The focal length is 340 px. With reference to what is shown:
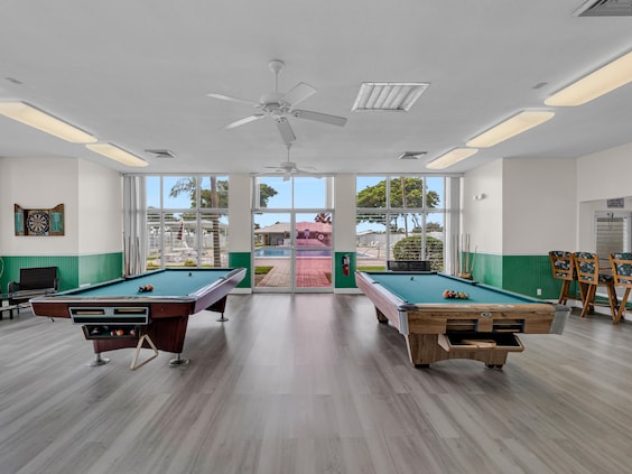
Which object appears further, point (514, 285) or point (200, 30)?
point (514, 285)

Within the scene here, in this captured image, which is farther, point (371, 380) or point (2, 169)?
point (2, 169)

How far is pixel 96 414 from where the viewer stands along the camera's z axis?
254 centimetres

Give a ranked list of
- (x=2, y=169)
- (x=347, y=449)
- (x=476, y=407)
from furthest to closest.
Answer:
(x=2, y=169) → (x=476, y=407) → (x=347, y=449)

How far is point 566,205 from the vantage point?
672 cm

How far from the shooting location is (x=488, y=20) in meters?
2.47

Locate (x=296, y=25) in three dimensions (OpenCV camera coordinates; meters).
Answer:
(-0.14, -1.53, 2.48)

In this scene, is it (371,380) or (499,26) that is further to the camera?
(371,380)

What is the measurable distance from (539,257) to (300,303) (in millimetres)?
4738

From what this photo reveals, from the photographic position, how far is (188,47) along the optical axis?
8.96ft

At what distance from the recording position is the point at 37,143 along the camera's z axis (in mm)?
5357

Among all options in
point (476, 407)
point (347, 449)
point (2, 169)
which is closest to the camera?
point (347, 449)

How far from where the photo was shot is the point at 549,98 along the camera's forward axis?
12.5 feet

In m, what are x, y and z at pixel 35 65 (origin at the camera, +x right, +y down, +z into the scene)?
(-2.52, -1.54, 2.98)

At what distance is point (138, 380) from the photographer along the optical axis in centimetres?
316

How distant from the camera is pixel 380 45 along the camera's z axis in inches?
109

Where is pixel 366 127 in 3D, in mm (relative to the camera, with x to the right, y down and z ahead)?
(703, -1523, 4771)

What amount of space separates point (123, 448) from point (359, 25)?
3299 mm

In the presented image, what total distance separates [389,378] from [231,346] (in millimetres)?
1945

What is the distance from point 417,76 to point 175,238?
22.8ft

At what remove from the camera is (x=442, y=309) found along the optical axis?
298 cm

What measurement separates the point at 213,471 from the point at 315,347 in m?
2.26

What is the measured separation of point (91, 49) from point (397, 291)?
372 centimetres
